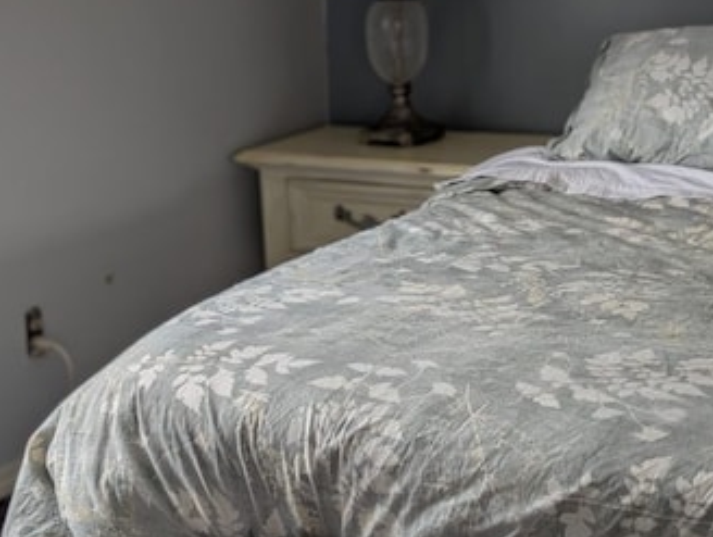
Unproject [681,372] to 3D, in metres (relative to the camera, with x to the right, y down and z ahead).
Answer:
(0.39, 0.12, 1.73)

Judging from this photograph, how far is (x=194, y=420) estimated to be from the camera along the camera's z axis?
181cm

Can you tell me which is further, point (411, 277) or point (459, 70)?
point (459, 70)

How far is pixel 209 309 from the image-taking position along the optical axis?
2079 mm

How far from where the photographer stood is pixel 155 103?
10.7 ft

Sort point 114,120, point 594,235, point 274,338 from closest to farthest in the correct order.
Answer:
point 274,338, point 594,235, point 114,120

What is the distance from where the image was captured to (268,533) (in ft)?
5.87

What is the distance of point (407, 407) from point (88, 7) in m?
1.68

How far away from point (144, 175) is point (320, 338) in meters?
1.46

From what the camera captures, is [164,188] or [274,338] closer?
[274,338]

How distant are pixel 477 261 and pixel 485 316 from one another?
30 centimetres

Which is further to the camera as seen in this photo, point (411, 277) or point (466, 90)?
point (466, 90)

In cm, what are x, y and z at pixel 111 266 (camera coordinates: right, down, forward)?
(-57, 0, 322)

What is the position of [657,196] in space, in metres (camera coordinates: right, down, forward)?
(0.56, -0.14, 2.63)

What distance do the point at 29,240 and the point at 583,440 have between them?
1.73m

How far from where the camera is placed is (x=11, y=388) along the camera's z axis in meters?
3.01

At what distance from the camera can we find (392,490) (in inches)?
65.3

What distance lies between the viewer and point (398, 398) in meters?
1.70

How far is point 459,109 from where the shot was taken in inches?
143

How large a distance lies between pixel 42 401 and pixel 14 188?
1.64ft

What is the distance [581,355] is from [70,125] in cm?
160

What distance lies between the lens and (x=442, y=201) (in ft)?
8.90

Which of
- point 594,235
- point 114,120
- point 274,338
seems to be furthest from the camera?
point 114,120
